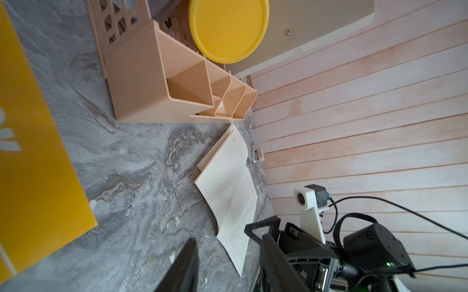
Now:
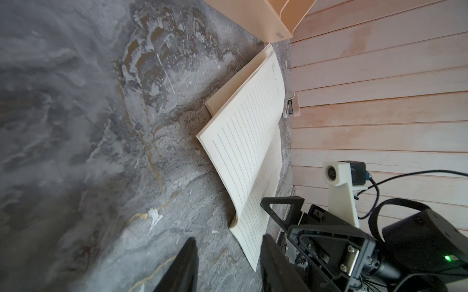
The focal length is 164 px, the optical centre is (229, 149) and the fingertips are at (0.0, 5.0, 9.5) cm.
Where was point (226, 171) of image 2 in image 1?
[211, 200]
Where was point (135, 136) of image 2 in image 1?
[170, 185]
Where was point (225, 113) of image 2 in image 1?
[207, 169]
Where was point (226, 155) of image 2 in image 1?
[210, 191]
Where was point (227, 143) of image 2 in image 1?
[209, 184]
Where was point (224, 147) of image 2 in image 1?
[208, 187]
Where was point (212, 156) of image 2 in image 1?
[202, 192]
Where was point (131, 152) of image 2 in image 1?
[169, 191]
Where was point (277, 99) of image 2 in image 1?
[239, 155]
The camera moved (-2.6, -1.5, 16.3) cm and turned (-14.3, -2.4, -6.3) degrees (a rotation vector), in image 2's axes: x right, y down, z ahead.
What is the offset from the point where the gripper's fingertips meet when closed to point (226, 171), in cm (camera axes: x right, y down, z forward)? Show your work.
In image 1: (211, 200)
Lens distortion: small, but non-square pixels can throw off triangulation
Depth ≈ 14.6 cm
Right of the camera = (x − centre x) × depth / focal length = (226 − 229) × 14.6 / 164 = -0.3 cm
Down from the camera = (y − centre y) × depth / focal length = (171 − 149) × 14.6 / 164 = 2.0 cm
From the fingertips = (right, down, depth) − fingertips = (-0.3, 2.0, 14.6) − (0.0, 5.0, 9.5) = (-0.3, -3.0, 5.1) cm
If I closed now, would that point be between the fingertips? no
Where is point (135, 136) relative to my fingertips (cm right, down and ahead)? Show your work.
In image 1: (170, 185)
Lens distortion: small
Corrected for the turn = (170, 185) rotated by (14.3, 2.4, 6.3) degrees = (177, 137)
Disparity in x = 177 − 135 = 42 px
Pixels from centre = 177 − 229 = -52 px
Depth = (focal length × move right − pixels from centre × move ahead) / disparity = (164 × (-2.6) − (-52) × 16.3) / 42 = (-426.4 − (-847.6)) / 42 = 421.2 / 42 = 10.0 cm
Right of the camera = (x − centre x) × depth / focal length = (135 − 229) × 10.0 / 164 = -5.7 cm
Down from the camera = (y − centre y) × depth / focal length = (136 − 149) × 10.0 / 164 = -0.8 cm
From the fingertips = (right, down, depth) − fingertips = (-5.7, -0.8, 10.0) − (0.0, 5.0, 9.5) = (-5.7, -5.8, 0.5) cm
If I closed now, would that point be between the fingertips? no
